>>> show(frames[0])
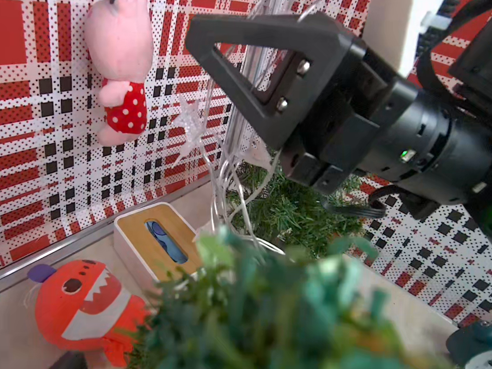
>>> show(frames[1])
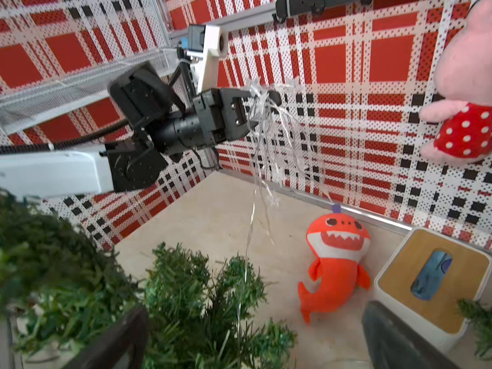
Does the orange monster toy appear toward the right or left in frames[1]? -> Right.
